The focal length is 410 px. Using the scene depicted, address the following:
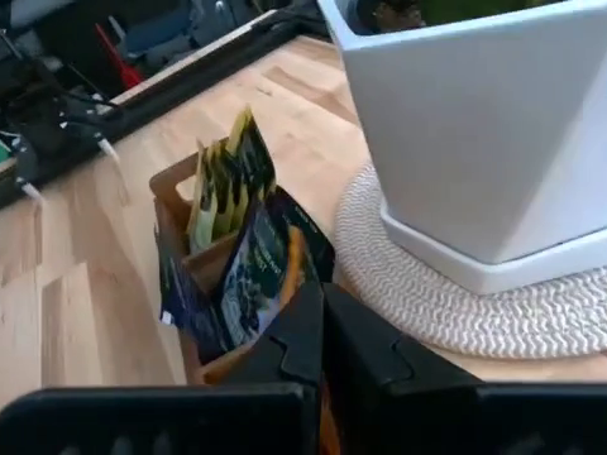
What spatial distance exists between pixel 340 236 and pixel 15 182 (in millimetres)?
441

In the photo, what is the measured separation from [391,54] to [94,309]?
0.28 meters

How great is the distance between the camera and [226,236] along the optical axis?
0.780ft

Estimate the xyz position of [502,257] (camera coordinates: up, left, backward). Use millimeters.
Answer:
(-13, -88, -184)

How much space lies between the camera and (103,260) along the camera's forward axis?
349mm

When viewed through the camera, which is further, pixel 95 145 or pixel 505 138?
pixel 95 145

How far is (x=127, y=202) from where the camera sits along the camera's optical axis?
407 millimetres

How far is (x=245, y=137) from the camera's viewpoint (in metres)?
0.25

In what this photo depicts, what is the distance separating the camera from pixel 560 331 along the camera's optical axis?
0.602 ft

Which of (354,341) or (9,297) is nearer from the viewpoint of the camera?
(354,341)

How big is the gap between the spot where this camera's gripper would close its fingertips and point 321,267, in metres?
0.07

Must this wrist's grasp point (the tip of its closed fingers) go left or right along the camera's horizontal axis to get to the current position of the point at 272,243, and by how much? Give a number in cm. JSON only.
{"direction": "left", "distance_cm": 2.1}

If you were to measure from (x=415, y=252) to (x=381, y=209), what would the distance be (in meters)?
0.03

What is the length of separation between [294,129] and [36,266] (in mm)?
282

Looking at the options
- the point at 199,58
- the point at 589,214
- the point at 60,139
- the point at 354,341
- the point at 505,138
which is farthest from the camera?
the point at 199,58

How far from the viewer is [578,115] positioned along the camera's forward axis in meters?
0.12

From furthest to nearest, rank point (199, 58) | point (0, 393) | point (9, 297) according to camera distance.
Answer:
point (199, 58), point (9, 297), point (0, 393)

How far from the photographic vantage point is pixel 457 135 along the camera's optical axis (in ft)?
0.47

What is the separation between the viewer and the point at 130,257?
0.34 meters

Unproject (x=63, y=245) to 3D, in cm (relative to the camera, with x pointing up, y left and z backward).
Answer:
(-1.8, 23.5, -38.9)

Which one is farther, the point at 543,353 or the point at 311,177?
the point at 311,177

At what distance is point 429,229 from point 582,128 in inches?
3.45

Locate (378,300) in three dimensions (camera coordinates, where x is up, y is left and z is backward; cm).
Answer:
(-4.0, -4.1, -22.6)

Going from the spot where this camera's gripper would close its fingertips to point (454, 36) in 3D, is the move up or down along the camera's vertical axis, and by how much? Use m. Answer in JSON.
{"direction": "up", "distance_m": 0.073}

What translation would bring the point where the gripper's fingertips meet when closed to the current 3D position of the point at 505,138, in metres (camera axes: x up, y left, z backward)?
(0.048, -0.059, -0.025)

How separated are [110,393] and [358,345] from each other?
4.5 centimetres

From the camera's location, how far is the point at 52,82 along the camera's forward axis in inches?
18.76
